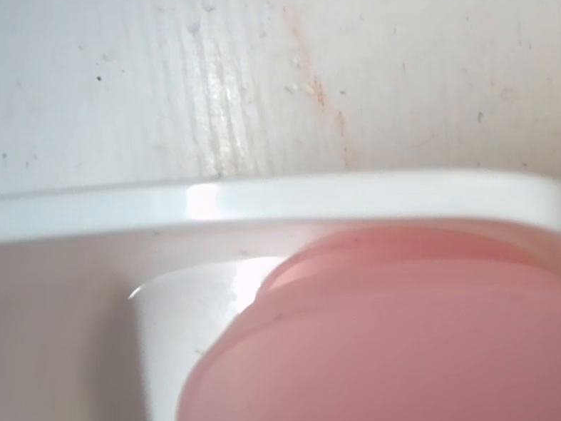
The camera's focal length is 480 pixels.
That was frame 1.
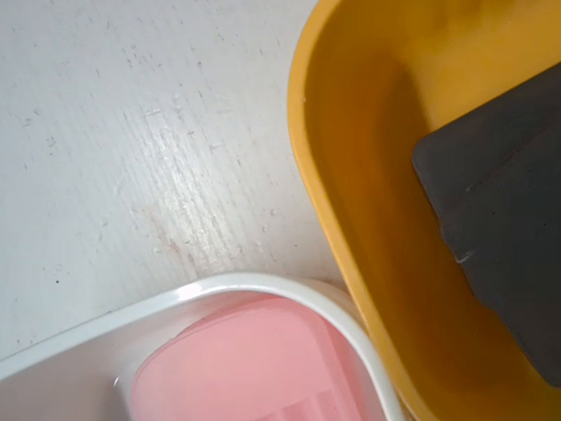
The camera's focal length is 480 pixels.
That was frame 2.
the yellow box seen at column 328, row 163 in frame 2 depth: 0.160 m
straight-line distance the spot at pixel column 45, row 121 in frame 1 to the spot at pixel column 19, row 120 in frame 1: 0.007 m
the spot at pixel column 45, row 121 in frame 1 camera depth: 0.147 m
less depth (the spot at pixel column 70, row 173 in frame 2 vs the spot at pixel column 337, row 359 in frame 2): the spot at pixel column 337, row 359 in frame 2
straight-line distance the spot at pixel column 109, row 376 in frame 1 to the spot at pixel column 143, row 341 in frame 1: 0.012 m
